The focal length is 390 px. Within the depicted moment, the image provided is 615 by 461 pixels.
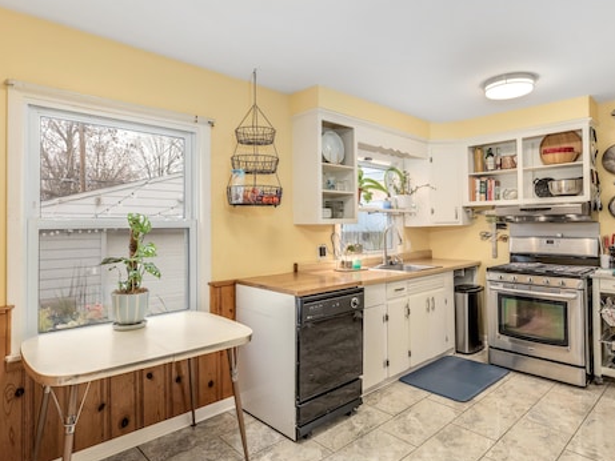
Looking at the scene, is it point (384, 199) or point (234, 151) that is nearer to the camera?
point (234, 151)

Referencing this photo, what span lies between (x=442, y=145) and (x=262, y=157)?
2.26 metres

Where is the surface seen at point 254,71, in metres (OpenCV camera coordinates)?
(-0.39, -1.18, 2.88)

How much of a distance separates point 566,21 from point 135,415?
348 centimetres

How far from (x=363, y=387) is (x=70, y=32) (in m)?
3.03

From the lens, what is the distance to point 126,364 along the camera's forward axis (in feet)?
5.64

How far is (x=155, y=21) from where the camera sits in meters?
2.21

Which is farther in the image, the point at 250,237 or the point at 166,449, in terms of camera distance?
the point at 250,237

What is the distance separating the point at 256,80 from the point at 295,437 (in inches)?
101

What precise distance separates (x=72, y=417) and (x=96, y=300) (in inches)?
37.0

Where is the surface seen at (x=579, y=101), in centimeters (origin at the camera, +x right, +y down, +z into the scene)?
(242, -114, 340)

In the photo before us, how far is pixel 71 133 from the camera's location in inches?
92.3

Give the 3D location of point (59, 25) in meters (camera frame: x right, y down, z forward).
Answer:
(-1.41, -1.16, 2.23)

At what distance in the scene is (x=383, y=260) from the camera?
4.14m

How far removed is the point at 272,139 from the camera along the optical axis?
9.84ft

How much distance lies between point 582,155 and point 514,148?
691mm

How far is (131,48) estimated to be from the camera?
250cm

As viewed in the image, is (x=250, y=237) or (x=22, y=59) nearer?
(x=22, y=59)

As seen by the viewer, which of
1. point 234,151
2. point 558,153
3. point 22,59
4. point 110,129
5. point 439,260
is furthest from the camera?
point 439,260

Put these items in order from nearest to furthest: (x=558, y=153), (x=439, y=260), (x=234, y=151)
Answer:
1. (x=234, y=151)
2. (x=558, y=153)
3. (x=439, y=260)

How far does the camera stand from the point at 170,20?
7.19ft

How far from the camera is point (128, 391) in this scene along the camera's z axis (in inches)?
96.7

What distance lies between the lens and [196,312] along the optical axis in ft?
8.72
